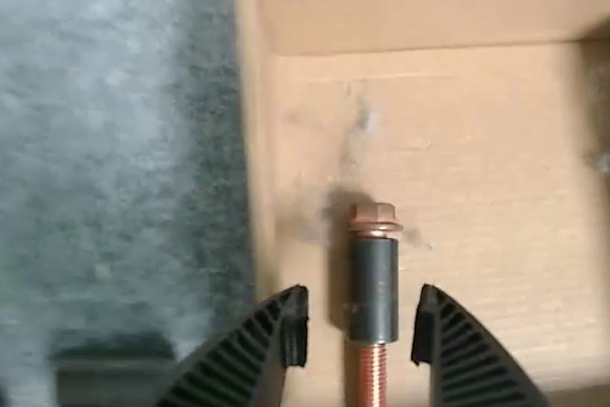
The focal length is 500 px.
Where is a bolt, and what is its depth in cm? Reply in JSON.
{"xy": [375, 226], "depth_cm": 16.8}
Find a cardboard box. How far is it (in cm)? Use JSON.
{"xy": [506, 101], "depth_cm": 19.7}
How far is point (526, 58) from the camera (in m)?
0.201
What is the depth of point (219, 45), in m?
0.189
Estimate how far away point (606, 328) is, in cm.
18.9
